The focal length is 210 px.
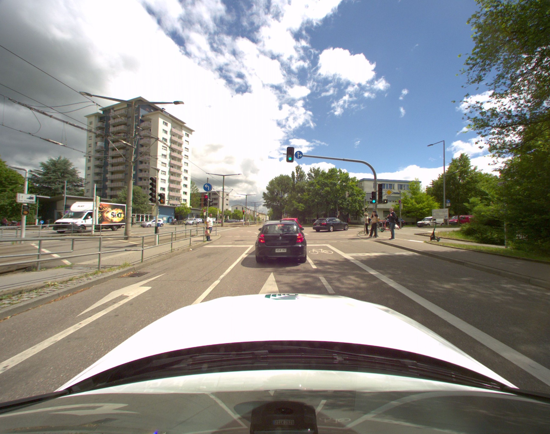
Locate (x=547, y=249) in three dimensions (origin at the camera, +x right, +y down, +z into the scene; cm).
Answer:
(925, 113, 707)

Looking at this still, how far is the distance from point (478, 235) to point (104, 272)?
23.8 meters

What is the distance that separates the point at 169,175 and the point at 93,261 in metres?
71.7

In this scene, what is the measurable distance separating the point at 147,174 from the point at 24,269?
71468 millimetres

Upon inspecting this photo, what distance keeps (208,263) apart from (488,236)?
829 inches

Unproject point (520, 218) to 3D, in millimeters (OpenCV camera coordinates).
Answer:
(8357, 97, 7127)

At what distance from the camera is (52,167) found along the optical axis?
2254 inches

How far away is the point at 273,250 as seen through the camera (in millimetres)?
6313

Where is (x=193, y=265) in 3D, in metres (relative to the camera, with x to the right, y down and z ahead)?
(-2.71, 1.57, 6.55)

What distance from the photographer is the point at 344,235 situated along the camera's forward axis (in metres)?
15.8

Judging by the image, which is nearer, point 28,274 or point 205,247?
point 28,274

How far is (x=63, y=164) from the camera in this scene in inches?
2340

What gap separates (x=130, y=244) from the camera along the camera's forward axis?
454 inches

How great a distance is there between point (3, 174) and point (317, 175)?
217 ft

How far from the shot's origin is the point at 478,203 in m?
18.5

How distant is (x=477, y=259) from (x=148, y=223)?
42679 millimetres

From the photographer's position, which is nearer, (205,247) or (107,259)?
(107,259)

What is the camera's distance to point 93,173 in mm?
74448

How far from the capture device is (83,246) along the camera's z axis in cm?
1066

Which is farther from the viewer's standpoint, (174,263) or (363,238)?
(363,238)

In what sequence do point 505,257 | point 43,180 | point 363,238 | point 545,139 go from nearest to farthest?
point 505,257 < point 545,139 < point 363,238 < point 43,180

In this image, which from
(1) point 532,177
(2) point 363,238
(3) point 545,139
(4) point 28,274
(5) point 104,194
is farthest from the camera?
(5) point 104,194

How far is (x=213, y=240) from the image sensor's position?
1306 centimetres
